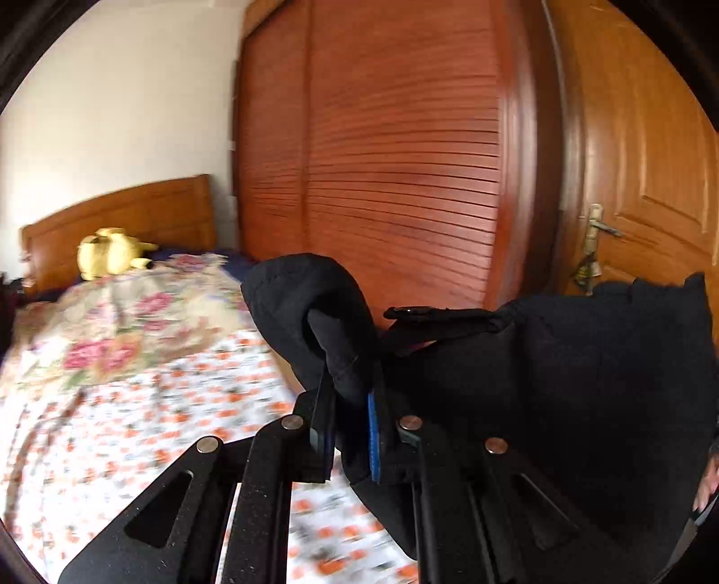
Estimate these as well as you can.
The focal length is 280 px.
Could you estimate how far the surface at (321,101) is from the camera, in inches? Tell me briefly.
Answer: The surface at (321,101) is at a depth of 26.5 inches.
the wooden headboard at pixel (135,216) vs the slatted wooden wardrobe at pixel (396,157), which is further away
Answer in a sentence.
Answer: Depth comparison of the wooden headboard at pixel (135,216) and the slatted wooden wardrobe at pixel (396,157): the farther is the wooden headboard.
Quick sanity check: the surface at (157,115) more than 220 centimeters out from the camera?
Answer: nope
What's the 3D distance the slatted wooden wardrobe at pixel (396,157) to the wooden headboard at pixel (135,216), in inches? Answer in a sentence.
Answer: In the real scene, the slatted wooden wardrobe at pixel (396,157) and the wooden headboard at pixel (135,216) are separated by 58.9 inches, point to point.
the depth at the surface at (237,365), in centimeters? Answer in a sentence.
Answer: The range from the camera to the surface at (237,365) is 60.8 centimeters.
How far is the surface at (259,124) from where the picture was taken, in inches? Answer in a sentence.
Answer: Seen from the camera, the surface at (259,124) lies at a depth of 39.4 inches.
